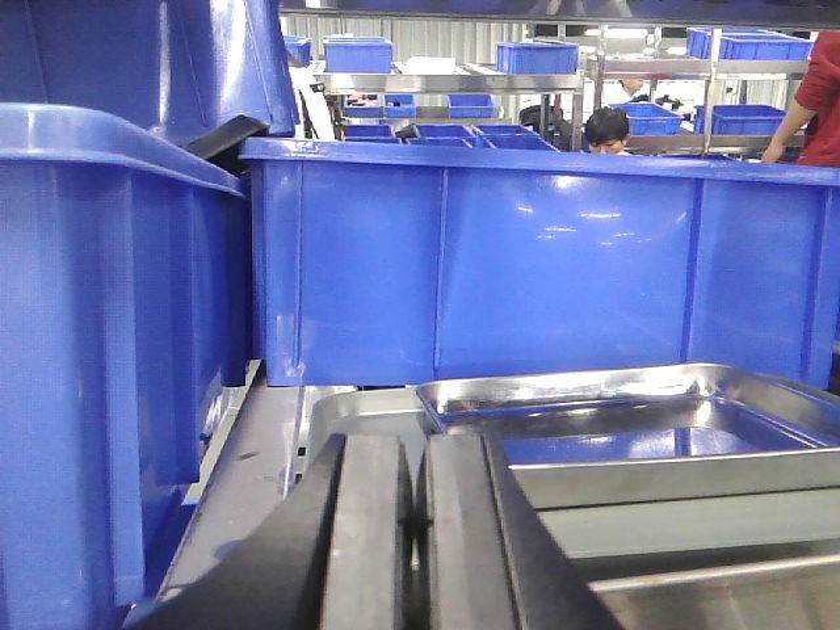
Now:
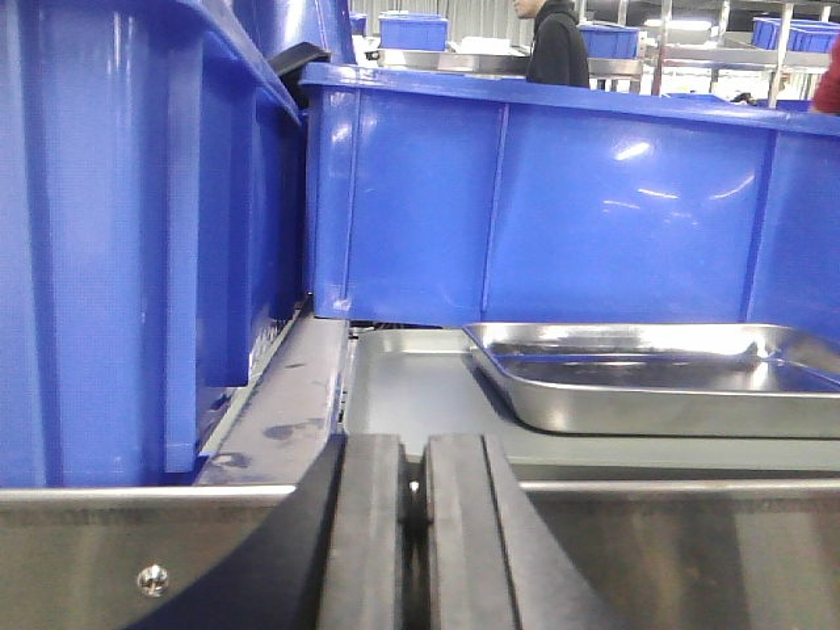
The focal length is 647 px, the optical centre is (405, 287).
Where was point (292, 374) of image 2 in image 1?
[243, 469]
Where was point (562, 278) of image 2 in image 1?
[511, 329]
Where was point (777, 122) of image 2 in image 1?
[703, 171]
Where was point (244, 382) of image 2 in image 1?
[196, 477]
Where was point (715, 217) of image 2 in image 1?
[652, 260]
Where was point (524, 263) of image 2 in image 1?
[473, 317]
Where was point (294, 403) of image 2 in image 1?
[246, 506]
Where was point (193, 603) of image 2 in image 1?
on the gripper
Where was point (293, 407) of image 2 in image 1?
[245, 512]
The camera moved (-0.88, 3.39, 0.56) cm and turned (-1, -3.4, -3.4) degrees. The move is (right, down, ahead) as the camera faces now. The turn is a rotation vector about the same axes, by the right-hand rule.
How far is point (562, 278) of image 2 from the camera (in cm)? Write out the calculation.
In image 1: (511, 329)
Lens distortion: small
Without the rotation = (511, 329) rotated by (1, 3.4, 3.4) degrees = (548, 326)
Disparity in y = 326 - 278 = 48 px
Pixels from centre = 326 - 287 = 39 px
Depth = (focal length * move down - pixels from centre * move ahead) / disparity = (647 * 3.39 - 39 * 0.56) / 48 = (2193.33 - 21.84) / 48 = 2171.49 / 48 = 45.2 cm
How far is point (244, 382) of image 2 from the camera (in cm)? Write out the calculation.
In image 1: (196, 477)
Lens distortion: small
Without the rotation = (196, 477) rotated by (1, 3.4, 3.4) degrees = (228, 450)
Disparity in y = 450 - 382 = 68 px
Pixels from centre = 450 - 287 = 163 px
Depth = (focal length * move down - pixels from centre * move ahead) / disparity = (647 * 3.39 - 163 * 0.56) / 68 = (2193.33 - 91.28) / 68 = 2102.05 / 68 = 30.9 cm
